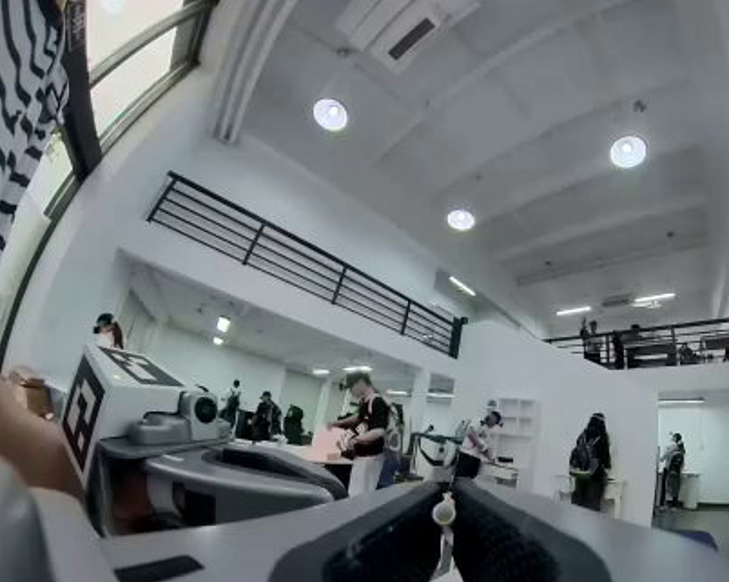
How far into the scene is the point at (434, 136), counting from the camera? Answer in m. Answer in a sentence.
It's 4.78 m away.
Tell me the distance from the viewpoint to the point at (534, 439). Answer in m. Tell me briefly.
Approximately 3.32 m.
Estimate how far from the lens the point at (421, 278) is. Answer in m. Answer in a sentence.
It's about 5.88 m away.
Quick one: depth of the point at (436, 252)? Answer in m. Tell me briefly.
About 5.94 m.
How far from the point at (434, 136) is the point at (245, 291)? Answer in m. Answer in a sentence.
That's roughly 4.10 m.
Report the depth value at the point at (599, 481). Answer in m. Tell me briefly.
2.06 m from the camera.
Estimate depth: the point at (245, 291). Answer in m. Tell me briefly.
About 4.16 m.
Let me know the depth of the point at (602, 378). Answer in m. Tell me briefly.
Approximately 2.95 m.
